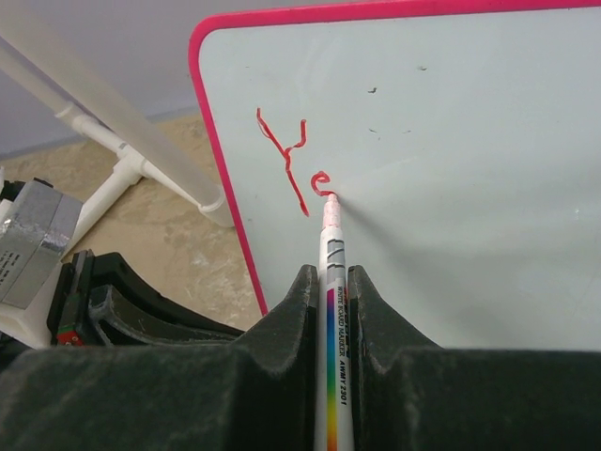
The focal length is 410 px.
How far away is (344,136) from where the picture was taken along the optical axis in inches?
6.53

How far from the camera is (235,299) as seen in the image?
0.424 m

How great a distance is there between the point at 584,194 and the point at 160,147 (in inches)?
12.56

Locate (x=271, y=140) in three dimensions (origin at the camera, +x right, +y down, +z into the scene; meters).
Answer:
(-0.013, -0.039, 0.189)

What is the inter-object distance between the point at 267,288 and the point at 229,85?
0.422 feet

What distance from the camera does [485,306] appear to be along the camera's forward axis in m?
0.173

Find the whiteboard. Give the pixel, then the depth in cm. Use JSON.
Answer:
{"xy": [516, 188], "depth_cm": 13.7}

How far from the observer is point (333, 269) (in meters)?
0.133

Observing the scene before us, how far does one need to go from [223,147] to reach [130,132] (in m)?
0.161

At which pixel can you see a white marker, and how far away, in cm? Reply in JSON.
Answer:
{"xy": [335, 258], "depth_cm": 13.6}

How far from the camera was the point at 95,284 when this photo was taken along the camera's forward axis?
23.4 cm

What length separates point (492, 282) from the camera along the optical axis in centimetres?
16.4

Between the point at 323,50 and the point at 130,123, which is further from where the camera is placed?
the point at 130,123

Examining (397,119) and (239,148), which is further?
(239,148)

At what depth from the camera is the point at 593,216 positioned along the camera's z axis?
0.415 ft

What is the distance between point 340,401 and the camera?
0.302ft

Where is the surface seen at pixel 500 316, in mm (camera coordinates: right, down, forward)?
(88, 40, 171)

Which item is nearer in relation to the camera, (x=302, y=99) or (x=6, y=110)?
(x=302, y=99)

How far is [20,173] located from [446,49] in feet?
2.501
